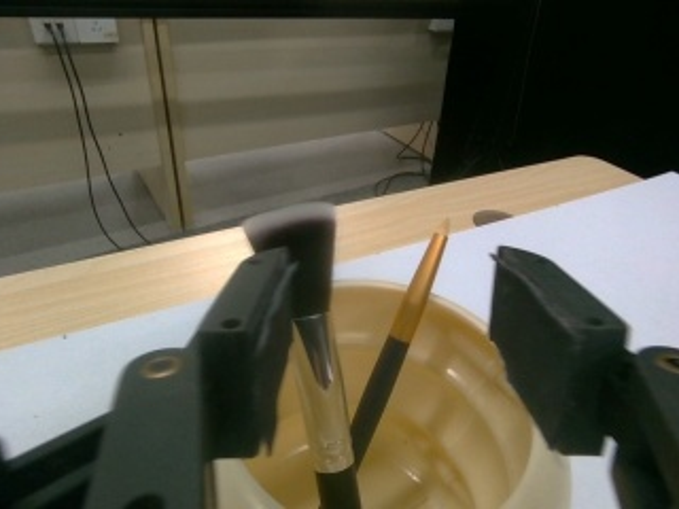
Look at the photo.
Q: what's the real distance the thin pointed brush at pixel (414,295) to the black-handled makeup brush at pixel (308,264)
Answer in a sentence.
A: It comes to 4.9 cm.
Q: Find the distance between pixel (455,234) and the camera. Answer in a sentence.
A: It's roughly 36.5 cm from the lens.
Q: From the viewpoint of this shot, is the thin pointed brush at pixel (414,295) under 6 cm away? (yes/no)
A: No.
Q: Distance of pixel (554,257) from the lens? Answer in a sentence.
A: I'd estimate 35.1 cm.
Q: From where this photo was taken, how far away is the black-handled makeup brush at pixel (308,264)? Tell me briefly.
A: 10.8 cm.
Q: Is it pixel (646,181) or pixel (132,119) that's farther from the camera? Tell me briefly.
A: Probably pixel (132,119).
